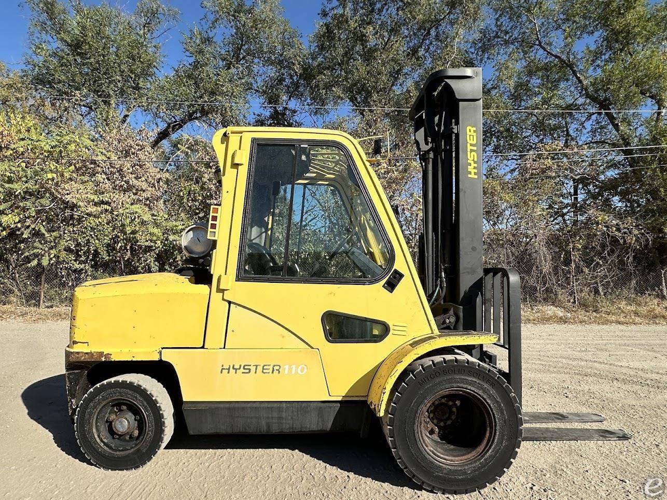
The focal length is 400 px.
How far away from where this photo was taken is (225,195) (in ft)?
9.57

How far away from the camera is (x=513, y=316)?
290 centimetres

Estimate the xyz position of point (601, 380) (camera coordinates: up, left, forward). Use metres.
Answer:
(-1.67, -3.43, 5.07)

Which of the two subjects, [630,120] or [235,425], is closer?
[235,425]

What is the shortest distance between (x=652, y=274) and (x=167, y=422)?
12.3 meters

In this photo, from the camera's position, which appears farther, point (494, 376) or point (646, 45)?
point (646, 45)

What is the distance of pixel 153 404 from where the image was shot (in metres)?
2.88

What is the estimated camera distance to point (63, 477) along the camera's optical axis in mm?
2830

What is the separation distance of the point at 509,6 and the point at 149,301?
62.6 ft

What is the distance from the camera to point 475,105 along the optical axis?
10.6 ft

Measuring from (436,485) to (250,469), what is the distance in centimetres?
134

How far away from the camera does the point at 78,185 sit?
31.2 feet

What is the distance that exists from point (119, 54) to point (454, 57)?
12816 mm

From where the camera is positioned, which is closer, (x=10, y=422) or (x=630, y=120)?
(x=10, y=422)

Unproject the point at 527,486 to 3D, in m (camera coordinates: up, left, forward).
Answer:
(-1.61, -1.32, 2.70)

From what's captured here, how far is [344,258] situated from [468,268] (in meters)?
1.06

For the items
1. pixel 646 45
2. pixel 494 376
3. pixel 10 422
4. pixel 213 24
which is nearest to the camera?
pixel 494 376

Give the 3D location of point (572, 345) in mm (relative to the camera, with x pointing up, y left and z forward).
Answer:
(-1705, -4244, 7035)

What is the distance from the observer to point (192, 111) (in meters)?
16.0

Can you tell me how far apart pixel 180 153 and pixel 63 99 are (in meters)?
6.74

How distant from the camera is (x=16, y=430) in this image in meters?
3.62

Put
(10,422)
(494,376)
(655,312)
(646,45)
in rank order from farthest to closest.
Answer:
1. (646,45)
2. (655,312)
3. (10,422)
4. (494,376)

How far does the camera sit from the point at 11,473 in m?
2.87
